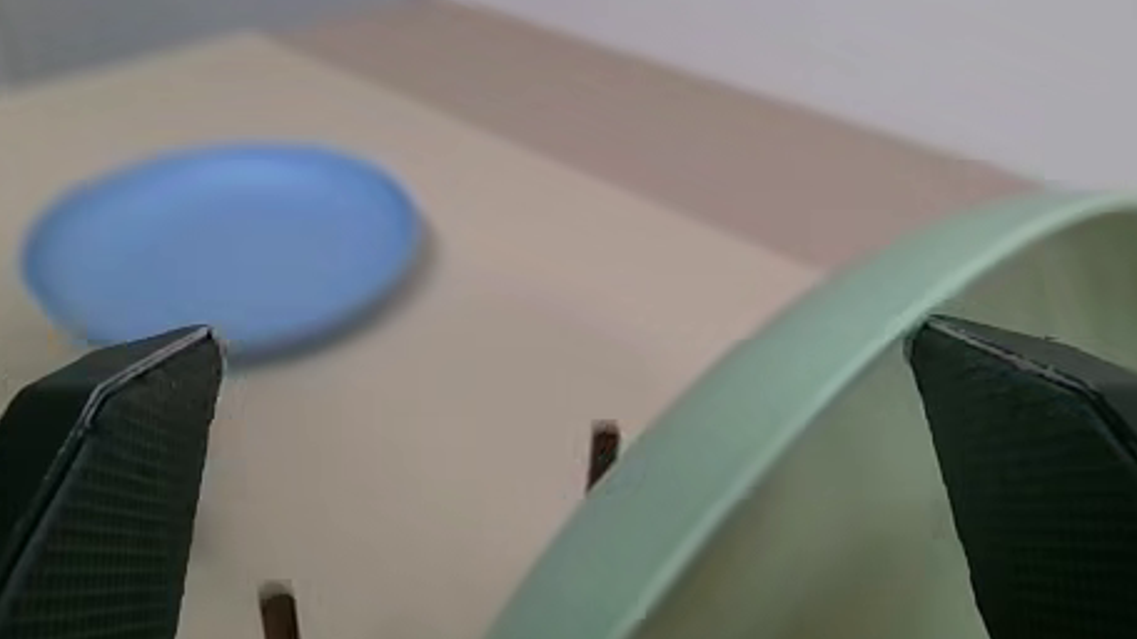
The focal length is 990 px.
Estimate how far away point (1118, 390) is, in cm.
7.4
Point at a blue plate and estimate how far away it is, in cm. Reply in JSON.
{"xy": [128, 255], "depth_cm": 49.5}
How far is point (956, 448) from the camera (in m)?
0.092
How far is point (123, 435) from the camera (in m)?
0.076
